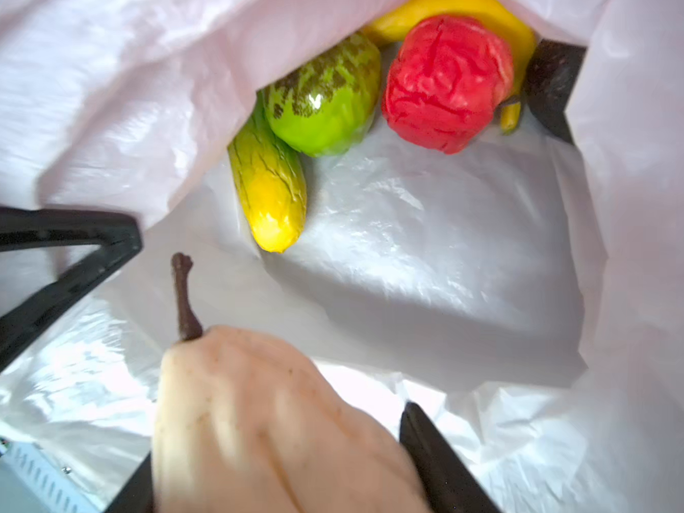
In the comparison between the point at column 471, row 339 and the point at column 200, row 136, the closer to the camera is the point at column 200, row 136.
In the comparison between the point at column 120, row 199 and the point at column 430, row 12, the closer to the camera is the point at column 120, row 199.
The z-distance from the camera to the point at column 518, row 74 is 0.22 m.
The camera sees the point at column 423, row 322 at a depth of 0.25 m.
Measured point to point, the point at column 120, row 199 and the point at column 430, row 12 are 0.21 m apart.
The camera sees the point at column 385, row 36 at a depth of 0.23 m.
